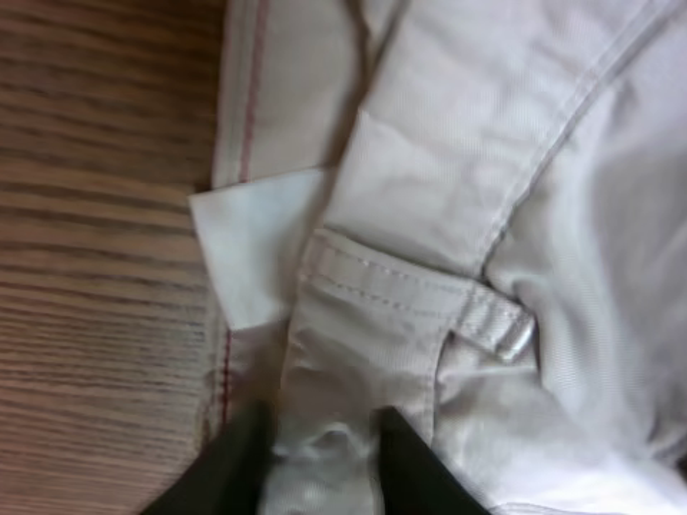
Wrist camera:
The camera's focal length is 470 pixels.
The beige cloth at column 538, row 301 is located 2.5 inches from the end effector's fingertips.
